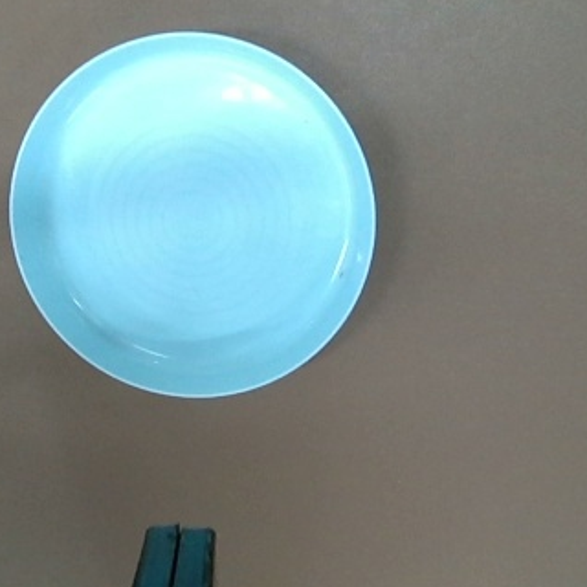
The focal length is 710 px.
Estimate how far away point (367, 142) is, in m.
0.352
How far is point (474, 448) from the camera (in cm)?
39.5
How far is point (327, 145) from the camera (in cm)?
34.9
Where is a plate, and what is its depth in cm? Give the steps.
Pixel: (195, 213)
Opposite edges: (192, 33), (192, 397)
Size in pixels = 397 − 33 = 364 px
Actual size ≈ 18.3 cm
Distance = focal length × actual size ÷ size in pixels = 710 × 18.3 ÷ 364 = 35.7 cm
